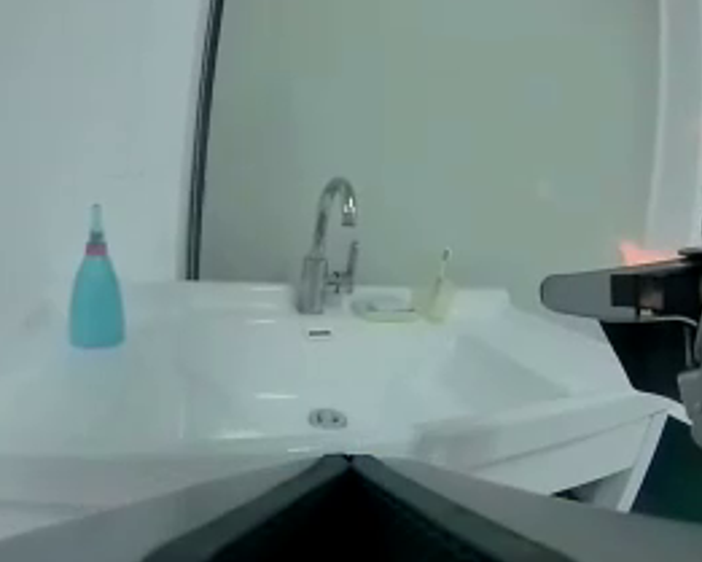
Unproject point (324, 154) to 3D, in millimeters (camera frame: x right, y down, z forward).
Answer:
(-64, -301, 933)

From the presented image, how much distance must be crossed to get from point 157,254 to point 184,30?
0.430 meters

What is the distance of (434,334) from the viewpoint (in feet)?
2.623

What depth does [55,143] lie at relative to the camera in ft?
2.046

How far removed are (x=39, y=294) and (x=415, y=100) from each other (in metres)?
0.963

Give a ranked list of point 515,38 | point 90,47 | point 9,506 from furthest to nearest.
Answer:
point 515,38 > point 90,47 > point 9,506

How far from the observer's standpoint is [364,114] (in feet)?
3.082

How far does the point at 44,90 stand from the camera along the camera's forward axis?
593mm

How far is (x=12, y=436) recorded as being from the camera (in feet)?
0.928

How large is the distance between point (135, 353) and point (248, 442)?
291 mm

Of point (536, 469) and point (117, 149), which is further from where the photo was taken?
point (117, 149)

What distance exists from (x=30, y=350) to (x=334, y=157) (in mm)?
737

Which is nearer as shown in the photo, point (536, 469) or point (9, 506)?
point (9, 506)

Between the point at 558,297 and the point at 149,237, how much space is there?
70.4 centimetres

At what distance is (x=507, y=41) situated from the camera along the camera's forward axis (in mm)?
1009

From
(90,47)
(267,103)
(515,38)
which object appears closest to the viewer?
(90,47)

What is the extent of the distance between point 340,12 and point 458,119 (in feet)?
1.360

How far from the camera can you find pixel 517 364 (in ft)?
2.117

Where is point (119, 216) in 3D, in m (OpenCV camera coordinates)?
(-0.434, -0.117, 0.690)

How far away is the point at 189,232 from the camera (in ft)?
2.859

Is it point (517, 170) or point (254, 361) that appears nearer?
point (254, 361)

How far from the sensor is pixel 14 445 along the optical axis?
273 mm

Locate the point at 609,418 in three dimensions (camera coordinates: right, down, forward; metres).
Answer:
(0.346, 0.189, 0.486)
